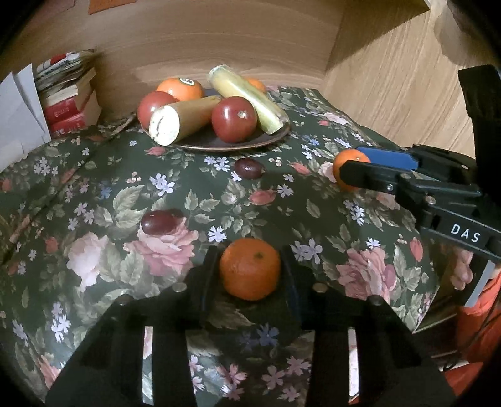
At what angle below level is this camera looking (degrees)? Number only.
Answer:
49
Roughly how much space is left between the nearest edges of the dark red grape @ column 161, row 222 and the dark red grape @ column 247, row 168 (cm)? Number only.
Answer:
7.2
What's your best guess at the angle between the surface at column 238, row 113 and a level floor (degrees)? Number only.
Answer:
50
